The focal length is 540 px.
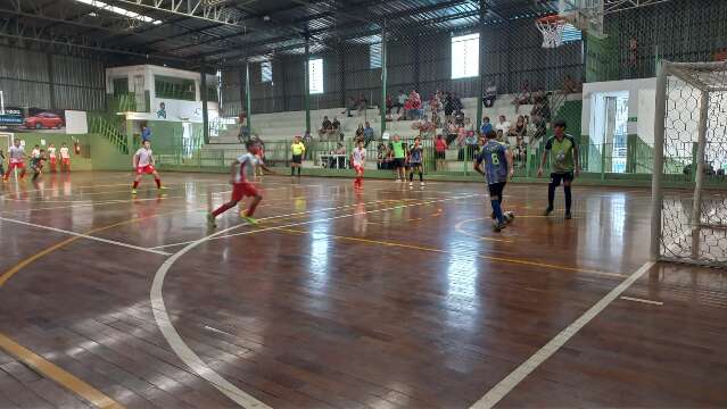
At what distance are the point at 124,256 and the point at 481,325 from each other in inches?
208

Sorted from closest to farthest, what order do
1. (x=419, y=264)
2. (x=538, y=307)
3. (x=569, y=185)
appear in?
(x=538, y=307) < (x=419, y=264) < (x=569, y=185)

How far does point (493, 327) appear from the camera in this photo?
4.46 metres

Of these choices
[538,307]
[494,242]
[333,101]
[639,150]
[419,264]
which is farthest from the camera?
[333,101]

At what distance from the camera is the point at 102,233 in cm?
955

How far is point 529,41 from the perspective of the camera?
28266 millimetres

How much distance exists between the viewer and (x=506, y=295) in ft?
17.6

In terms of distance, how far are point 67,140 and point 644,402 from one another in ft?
134

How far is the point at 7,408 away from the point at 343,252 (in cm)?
484

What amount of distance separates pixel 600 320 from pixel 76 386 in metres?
4.03

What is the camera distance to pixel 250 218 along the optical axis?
34.1 feet

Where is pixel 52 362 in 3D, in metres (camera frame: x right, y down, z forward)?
(-2.22, 1.13, 3.82)

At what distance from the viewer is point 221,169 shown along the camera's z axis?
32.8 meters

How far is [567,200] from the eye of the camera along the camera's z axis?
1079 cm

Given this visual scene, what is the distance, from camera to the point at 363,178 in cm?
2541

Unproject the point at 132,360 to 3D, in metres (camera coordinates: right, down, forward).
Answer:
(-1.66, 1.13, 3.86)

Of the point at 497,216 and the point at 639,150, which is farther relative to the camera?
the point at 639,150

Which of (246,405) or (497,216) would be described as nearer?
(246,405)

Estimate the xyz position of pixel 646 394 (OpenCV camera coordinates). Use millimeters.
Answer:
(1715, 1154, 3244)

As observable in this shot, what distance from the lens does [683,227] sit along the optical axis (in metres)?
9.41

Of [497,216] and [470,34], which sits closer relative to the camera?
[497,216]

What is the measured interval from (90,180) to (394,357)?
26169mm

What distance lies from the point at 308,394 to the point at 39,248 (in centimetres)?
674
